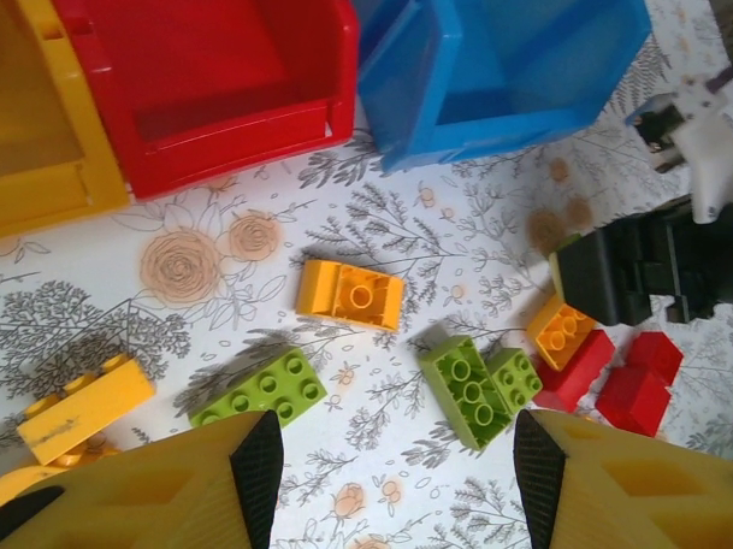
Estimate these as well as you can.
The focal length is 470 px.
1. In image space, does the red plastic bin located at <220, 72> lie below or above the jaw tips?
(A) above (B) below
A
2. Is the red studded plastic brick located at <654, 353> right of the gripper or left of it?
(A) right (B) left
A
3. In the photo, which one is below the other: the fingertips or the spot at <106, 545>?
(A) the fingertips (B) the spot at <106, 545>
B
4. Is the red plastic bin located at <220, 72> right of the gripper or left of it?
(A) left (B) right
A
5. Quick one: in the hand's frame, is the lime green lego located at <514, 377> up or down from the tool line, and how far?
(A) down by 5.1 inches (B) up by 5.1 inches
A
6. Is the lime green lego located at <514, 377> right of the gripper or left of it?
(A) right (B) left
A
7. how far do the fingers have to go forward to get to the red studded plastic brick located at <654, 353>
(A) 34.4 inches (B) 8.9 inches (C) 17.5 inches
B
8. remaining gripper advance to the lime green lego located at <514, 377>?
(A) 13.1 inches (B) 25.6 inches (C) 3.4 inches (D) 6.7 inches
D
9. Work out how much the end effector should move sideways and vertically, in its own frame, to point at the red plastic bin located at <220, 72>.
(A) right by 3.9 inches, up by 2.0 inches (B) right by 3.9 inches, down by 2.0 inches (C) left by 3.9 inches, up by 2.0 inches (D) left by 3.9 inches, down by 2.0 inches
C
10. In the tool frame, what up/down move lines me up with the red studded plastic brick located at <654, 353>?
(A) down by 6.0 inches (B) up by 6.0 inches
A
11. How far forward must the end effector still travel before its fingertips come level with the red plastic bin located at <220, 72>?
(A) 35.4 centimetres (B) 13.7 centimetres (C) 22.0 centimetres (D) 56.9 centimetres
C
